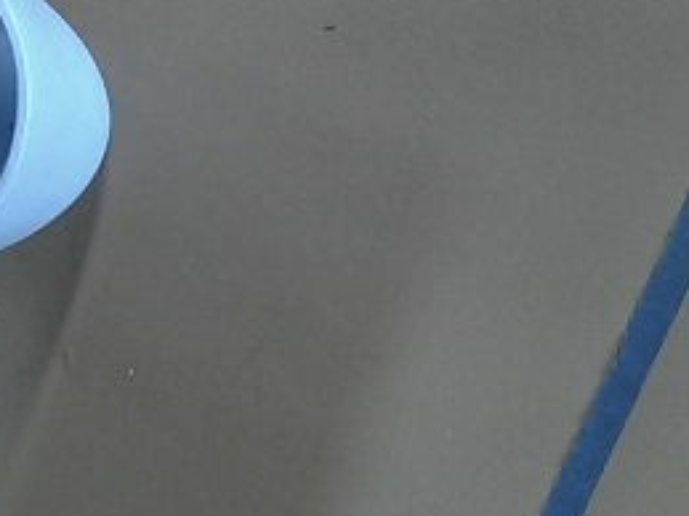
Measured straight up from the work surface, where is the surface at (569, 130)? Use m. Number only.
0.000
